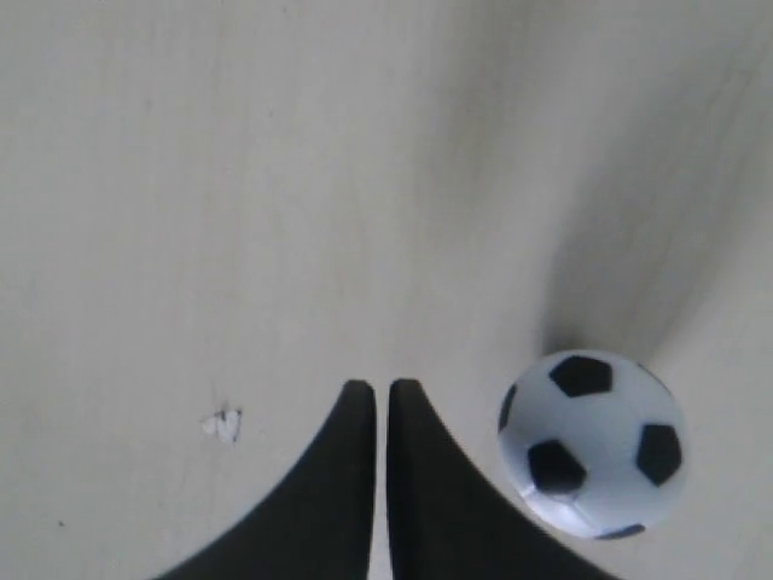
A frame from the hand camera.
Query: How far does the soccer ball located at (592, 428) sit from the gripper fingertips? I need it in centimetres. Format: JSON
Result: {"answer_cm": 4.0}
